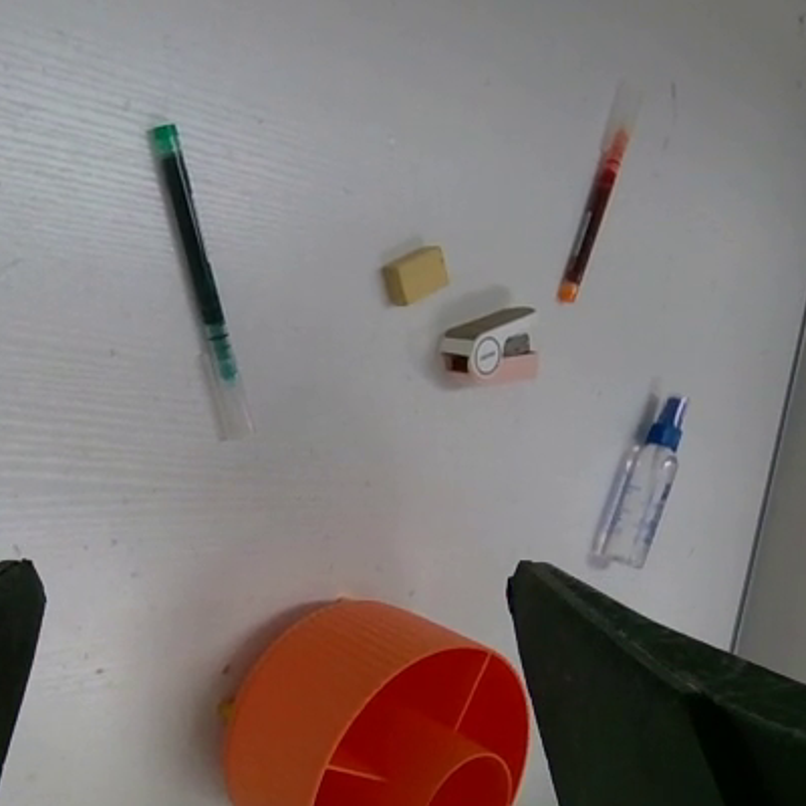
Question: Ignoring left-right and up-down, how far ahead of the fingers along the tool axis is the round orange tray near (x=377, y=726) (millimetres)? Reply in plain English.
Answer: The forward distance from the fingertips along the gripper's pointing direction to the round orange tray near (x=377, y=726) is 71 millimeters.

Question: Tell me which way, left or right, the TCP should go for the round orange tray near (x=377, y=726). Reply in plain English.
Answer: In the photo, the round orange tray near (x=377, y=726) is found to the right of the gripper.

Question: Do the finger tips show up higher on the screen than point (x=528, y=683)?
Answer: Yes.

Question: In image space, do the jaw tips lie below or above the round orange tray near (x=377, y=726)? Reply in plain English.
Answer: In the 2D image, the jaw tips are above the round orange tray near (x=377, y=726).

